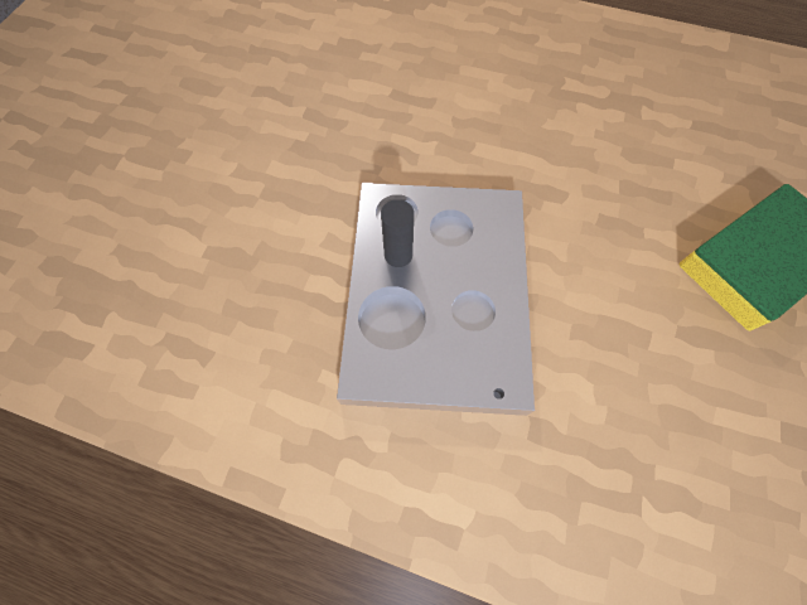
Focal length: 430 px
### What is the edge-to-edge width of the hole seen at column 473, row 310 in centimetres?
3.2 cm

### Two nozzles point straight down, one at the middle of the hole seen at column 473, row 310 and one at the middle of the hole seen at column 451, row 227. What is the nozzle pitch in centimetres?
7.2 cm

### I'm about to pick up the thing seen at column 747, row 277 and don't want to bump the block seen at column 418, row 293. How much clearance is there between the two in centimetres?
13.1 cm

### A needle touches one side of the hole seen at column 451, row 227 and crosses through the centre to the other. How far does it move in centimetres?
3.5 cm

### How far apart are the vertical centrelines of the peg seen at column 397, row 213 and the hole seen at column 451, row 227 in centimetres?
4.9 cm

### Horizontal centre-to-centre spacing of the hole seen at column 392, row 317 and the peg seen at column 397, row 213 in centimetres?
5.2 cm

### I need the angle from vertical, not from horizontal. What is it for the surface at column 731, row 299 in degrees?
1°

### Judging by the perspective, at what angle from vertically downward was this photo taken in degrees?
23°

